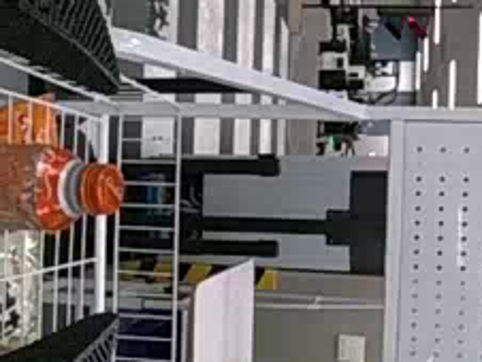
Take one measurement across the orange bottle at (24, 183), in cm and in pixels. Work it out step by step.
Real size ≈ 5.9 cm
Edge pixels: (24, 145), (24, 228)
Apparent size = 228 − 145 = 83 px
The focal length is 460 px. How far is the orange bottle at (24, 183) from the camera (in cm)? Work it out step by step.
Distance = focal length × real size / apparent size = 460 × 5.9 / 83 = 32.7 cm
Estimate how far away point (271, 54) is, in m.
5.422
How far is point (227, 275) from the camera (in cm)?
144.8
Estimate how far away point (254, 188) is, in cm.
229.0
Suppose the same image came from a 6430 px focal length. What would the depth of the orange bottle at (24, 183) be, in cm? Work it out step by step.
Distance = focal length × real size / apparent size = 6430 × 5.9 / 83 = 457.1 cm
